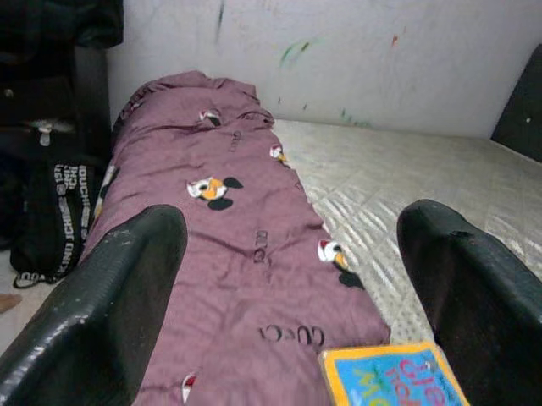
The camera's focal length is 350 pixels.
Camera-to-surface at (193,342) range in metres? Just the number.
0.44
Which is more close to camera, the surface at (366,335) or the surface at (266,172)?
surface at (366,335)
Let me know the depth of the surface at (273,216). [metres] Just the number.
0.73
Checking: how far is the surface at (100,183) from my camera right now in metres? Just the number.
1.06
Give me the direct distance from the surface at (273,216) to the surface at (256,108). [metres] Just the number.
0.67
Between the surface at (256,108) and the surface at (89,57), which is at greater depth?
surface at (256,108)
